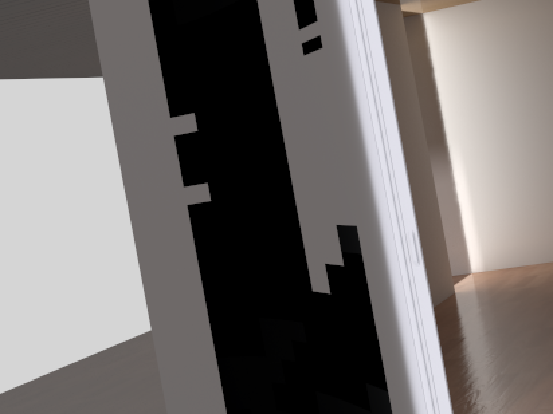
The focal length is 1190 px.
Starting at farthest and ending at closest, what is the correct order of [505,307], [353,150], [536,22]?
1. [536,22]
2. [505,307]
3. [353,150]

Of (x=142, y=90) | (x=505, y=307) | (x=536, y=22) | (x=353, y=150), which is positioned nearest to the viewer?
(x=353, y=150)

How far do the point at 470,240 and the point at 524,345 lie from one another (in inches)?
168

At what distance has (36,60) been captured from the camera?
10009mm

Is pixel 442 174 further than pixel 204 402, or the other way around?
pixel 442 174

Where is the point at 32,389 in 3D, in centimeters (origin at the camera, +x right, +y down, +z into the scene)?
(-204, 153, 1016)

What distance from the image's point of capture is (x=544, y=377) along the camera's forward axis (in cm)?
682

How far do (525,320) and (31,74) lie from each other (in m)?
5.07

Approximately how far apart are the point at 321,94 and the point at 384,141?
38cm

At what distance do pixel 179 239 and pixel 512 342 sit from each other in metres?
2.94

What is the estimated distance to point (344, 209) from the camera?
18.8 ft

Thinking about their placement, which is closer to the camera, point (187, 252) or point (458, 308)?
point (187, 252)

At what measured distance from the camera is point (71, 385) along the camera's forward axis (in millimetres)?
9964

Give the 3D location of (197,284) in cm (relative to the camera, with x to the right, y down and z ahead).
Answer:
(-40, 39, 610)

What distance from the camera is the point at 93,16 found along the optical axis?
20.2ft

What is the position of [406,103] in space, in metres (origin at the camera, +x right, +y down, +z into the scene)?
(1.15, -0.92, 10.51)

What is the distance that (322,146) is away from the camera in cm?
574

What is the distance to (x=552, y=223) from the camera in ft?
38.5

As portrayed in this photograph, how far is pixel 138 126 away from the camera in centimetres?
613

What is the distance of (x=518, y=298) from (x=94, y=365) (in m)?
3.84

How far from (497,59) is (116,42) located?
252 inches

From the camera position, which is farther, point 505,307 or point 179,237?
point 505,307

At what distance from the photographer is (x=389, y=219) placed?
18.5 ft
